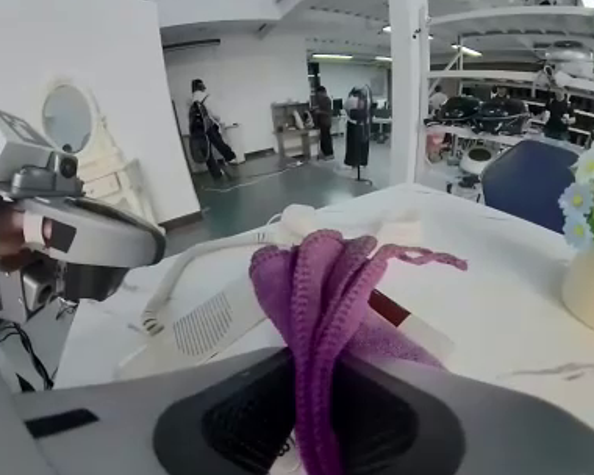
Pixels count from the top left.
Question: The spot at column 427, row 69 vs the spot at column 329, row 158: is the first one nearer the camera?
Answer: Yes.

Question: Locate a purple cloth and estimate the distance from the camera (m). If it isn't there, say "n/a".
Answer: column 321, row 289, 0.1 m

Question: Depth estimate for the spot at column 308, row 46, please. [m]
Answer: That's 4.2 m.

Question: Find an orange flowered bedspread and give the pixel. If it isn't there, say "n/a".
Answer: n/a

